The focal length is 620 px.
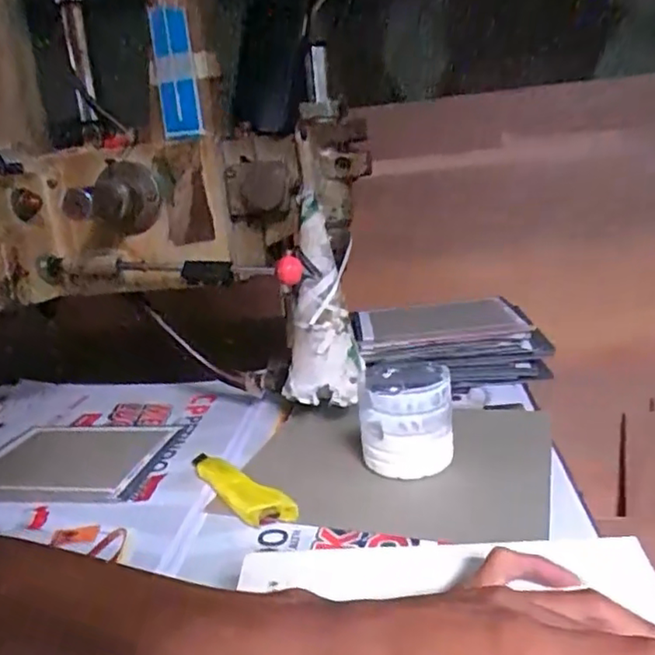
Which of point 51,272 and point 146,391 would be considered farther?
point 146,391

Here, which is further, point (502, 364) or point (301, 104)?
point (502, 364)

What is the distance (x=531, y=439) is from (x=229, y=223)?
38.3 cm

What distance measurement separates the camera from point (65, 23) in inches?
26.09

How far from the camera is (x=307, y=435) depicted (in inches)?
27.12

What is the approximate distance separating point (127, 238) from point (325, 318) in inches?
9.02

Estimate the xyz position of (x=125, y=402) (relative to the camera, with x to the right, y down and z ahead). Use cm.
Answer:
(-28.2, 10.5, 85.1)

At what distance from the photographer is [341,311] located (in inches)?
25.55

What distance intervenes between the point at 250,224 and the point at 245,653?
0.468 m

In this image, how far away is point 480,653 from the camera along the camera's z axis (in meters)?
0.227

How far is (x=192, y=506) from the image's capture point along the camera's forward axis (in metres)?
0.557

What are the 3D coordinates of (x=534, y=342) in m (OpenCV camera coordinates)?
(0.252, 0.019, 0.765)

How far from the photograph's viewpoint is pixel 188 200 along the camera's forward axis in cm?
67.4

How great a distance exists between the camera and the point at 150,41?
621mm

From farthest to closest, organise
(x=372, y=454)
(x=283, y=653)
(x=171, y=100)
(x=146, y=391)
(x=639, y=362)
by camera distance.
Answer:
(x=639, y=362)
(x=146, y=391)
(x=171, y=100)
(x=372, y=454)
(x=283, y=653)

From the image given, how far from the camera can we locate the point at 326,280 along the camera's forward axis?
639 mm

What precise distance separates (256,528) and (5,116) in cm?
54.4

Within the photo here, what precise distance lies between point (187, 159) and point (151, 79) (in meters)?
0.086

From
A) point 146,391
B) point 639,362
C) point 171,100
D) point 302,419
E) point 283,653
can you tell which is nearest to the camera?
point 283,653

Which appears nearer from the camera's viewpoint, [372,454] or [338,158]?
[372,454]

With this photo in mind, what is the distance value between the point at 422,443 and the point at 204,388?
39.7 centimetres

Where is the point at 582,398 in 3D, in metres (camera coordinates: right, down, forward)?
(0.602, 0.170, 1.484)

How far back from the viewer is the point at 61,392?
879mm
